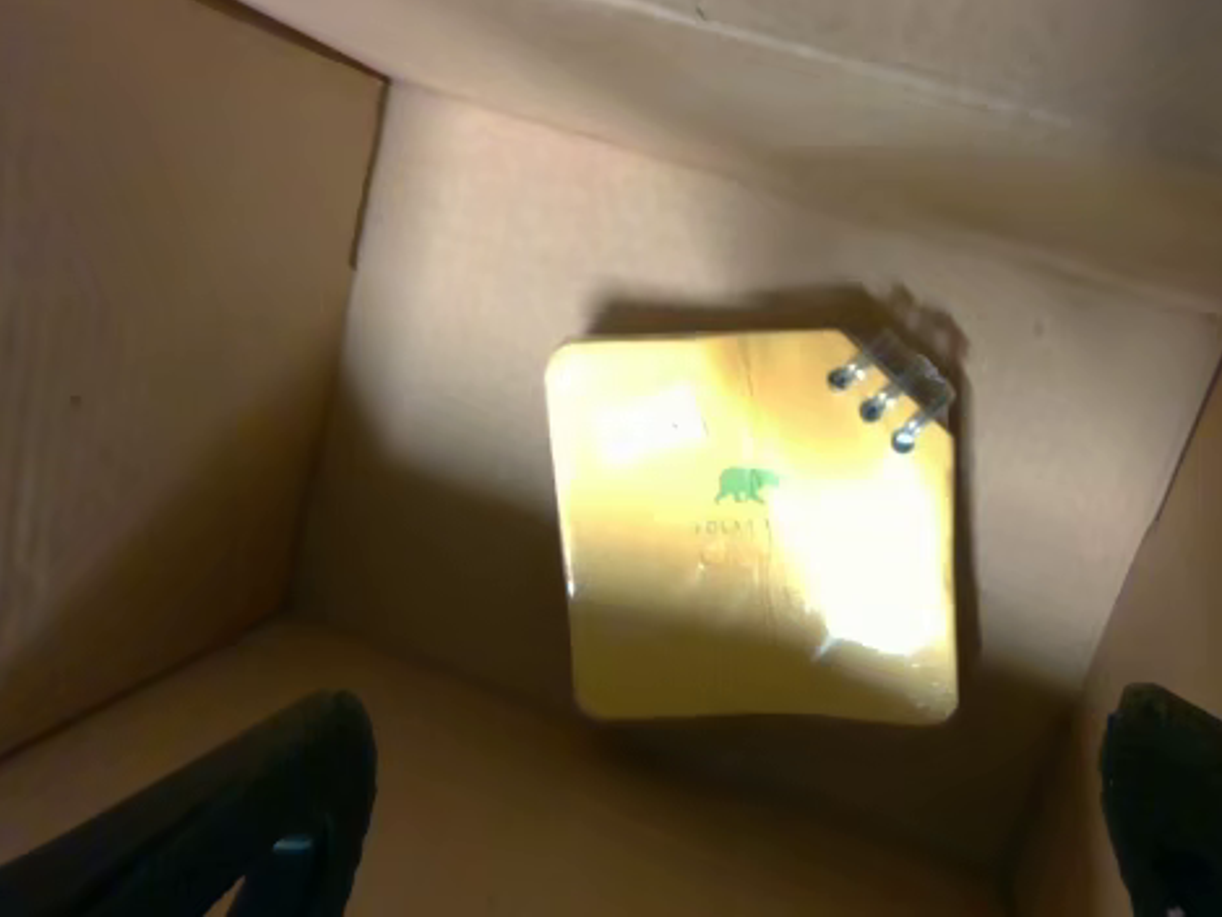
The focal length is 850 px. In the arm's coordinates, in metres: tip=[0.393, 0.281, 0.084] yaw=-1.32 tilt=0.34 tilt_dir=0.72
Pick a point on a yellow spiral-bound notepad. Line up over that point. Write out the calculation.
Yellow spiral-bound notepad: at (751, 504)
Going straight down, the gripper lands at: (792, 567)
Error right in the picture ≈ -0.009 m
Error up in the picture ≈ 0.013 m
Picture right, in the arm's axes = (cos(yaw), sin(yaw)) = (cos(-1.32), sin(-1.32)) = (0.248, -0.969)
Picture up, in the arm's axes = (-sin(yaw), cos(yaw)) = (0.969, 0.248)
Move = error right · picture right + error up · picture up = -0.009 · (0.248, -0.969) + 0.013 · (0.969, 0.248) = (0.010, 0.012) m
New position = tip + move = (0.393, 0.281) + (0.010, 0.012) = (0.403, 0.293) m
Length of the move = √(0.010² + 0.012²) = 0.016 m
Lined up already (within 0.02 m)? 0.016 < 0.02, so yes
